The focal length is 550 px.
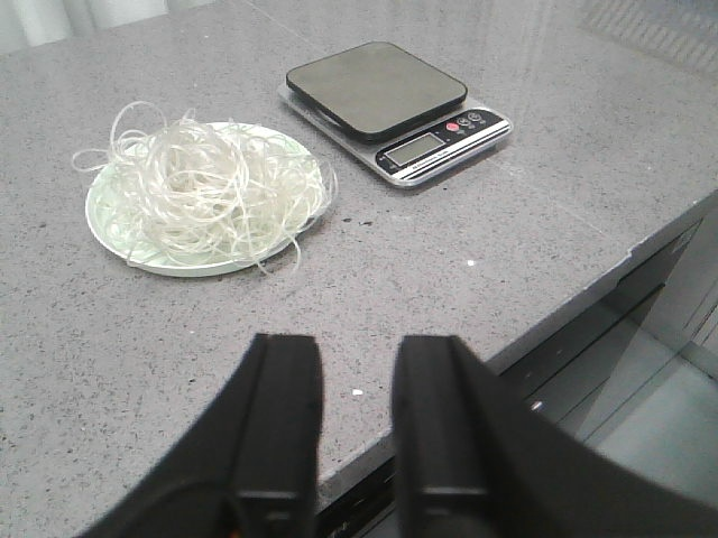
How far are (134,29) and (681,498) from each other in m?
0.78

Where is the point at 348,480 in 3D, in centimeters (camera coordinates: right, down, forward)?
(-0.7, 13.3, 31.1)

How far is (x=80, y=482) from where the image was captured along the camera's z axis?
295 millimetres

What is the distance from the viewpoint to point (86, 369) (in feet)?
1.13

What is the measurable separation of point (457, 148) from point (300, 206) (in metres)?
0.16

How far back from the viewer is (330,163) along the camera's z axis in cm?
49.8

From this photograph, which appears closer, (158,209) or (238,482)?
(238,482)

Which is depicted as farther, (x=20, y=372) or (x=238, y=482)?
(x=20, y=372)

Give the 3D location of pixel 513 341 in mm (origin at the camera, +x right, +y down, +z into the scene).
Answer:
(100, 64, 362)

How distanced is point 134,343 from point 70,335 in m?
0.04

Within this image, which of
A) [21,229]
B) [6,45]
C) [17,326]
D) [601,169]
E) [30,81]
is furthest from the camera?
[6,45]

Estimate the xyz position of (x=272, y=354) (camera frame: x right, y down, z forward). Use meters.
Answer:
(-0.016, 0.021, 0.103)

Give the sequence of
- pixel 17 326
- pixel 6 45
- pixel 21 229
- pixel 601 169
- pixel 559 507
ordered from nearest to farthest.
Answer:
1. pixel 559 507
2. pixel 17 326
3. pixel 21 229
4. pixel 601 169
5. pixel 6 45

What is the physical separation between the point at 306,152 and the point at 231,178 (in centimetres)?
11.8

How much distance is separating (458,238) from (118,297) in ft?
0.83

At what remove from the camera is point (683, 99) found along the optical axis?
0.59 m

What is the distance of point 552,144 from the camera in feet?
1.72

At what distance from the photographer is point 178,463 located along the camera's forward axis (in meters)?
0.07

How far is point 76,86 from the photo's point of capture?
598mm

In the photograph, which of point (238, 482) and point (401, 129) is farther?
point (401, 129)

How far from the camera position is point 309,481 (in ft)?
0.25

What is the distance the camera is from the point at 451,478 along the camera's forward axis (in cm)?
8.0

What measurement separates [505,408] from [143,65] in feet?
2.15
